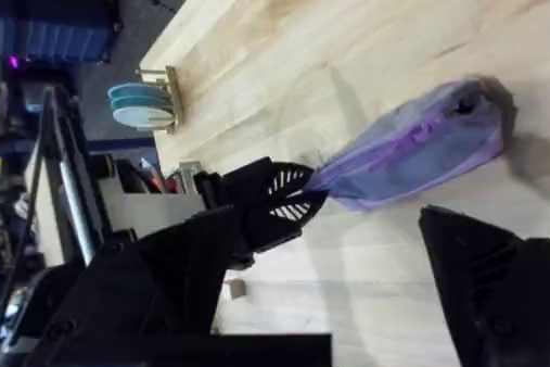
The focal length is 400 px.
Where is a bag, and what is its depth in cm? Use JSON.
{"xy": [431, 140], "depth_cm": 33.4}
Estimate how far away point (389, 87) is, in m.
0.44
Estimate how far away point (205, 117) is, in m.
0.77
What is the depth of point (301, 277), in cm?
61.4
